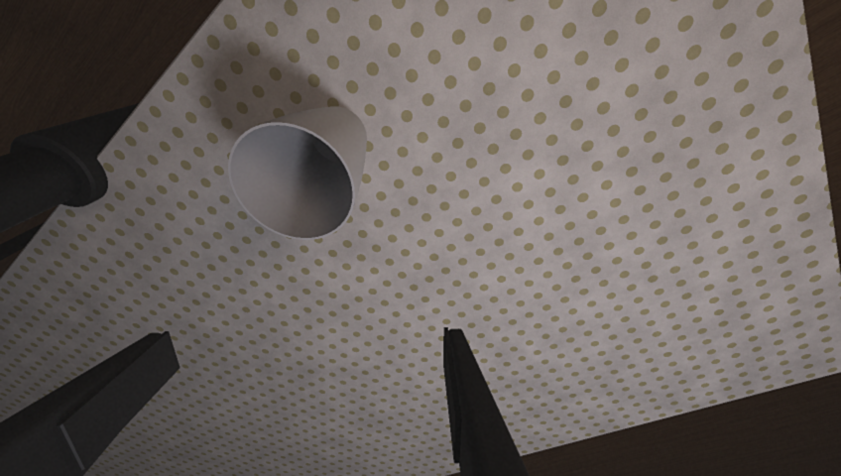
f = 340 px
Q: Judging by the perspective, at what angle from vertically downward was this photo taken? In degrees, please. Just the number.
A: 33
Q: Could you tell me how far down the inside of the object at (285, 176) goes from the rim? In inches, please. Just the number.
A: 5.1
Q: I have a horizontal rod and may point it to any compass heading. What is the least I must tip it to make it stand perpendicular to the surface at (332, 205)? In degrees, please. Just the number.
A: 6
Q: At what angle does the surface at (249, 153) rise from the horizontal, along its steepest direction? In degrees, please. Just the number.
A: 85
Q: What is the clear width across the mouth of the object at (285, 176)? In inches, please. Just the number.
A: 3.6
